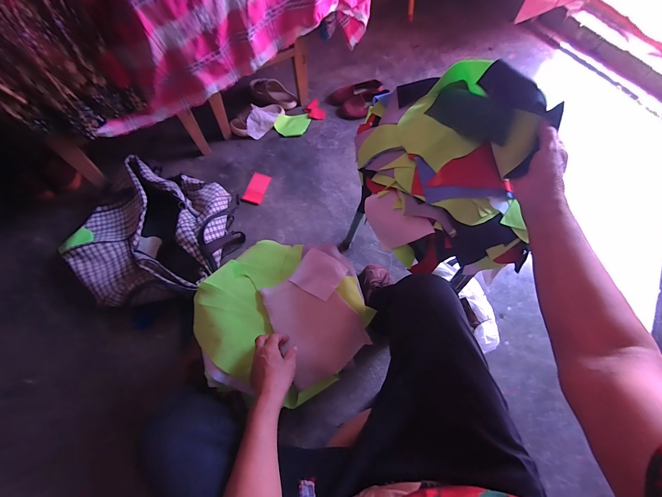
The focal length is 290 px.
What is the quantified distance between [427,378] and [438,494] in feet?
0.44

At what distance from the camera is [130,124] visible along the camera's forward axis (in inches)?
31.28

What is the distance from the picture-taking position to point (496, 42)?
139.9 centimetres

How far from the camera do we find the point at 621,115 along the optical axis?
1.35 metres

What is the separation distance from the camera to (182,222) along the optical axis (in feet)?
2.72

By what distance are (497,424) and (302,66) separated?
3.722 ft

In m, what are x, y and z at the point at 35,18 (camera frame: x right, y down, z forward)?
(-0.576, -0.448, 0.574)

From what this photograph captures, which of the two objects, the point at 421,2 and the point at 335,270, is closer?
the point at 335,270

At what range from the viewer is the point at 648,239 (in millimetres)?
1460

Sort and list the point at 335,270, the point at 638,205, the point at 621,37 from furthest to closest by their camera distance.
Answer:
the point at 638,205, the point at 621,37, the point at 335,270

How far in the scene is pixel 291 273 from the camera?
605 millimetres

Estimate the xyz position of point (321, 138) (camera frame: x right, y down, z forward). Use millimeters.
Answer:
(-35, -419, 1119)

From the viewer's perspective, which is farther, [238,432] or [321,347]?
[321,347]

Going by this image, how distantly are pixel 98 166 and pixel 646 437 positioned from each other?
3.968 feet

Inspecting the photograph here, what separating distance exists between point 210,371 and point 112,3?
0.74 metres

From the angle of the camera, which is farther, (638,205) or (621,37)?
(638,205)

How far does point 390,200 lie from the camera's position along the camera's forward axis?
510mm

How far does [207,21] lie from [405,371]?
2.761 ft

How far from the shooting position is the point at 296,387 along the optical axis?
0.54 m

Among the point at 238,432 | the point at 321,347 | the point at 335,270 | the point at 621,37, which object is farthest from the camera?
the point at 621,37

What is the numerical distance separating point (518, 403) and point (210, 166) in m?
1.18

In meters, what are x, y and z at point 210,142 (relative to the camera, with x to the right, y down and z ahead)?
(-0.425, -0.373, 1.032)

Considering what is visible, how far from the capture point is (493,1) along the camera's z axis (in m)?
1.46
